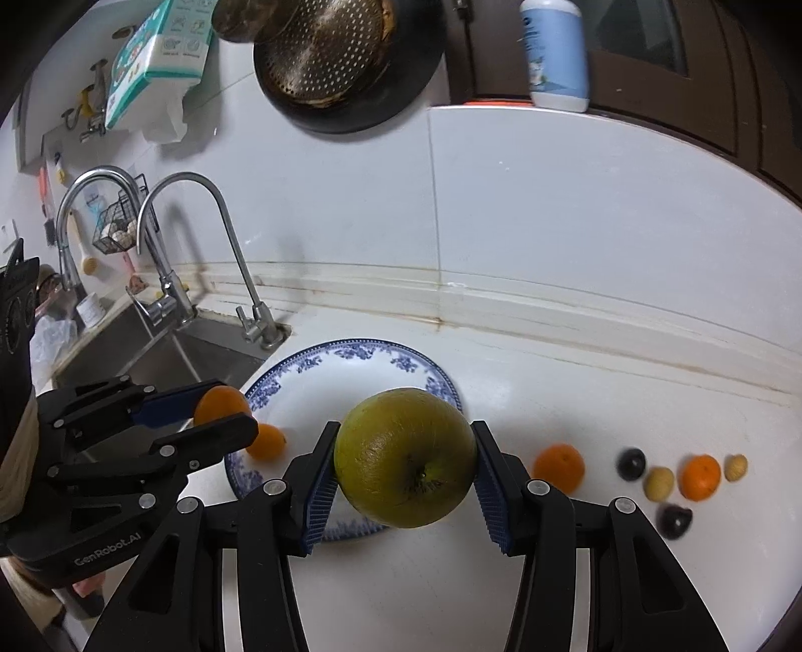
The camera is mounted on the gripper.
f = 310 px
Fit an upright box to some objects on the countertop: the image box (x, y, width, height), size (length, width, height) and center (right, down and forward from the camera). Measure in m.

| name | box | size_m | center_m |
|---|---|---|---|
| black round fruit | [617, 448, 30, 33] | [0.024, 0.019, 0.024] | [0.183, 0.111, 0.178] |

